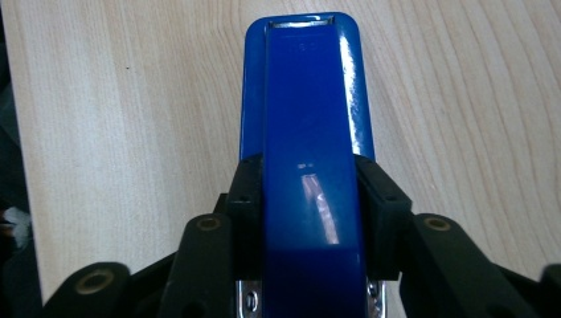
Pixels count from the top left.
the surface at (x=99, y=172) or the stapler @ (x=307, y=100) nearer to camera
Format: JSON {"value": "stapler @ (x=307, y=100)"}
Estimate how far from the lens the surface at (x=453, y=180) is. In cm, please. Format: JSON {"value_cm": 11.9}
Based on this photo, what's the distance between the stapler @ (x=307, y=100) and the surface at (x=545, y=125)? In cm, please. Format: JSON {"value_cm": 10.7}
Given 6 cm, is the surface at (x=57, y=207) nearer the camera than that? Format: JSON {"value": false}
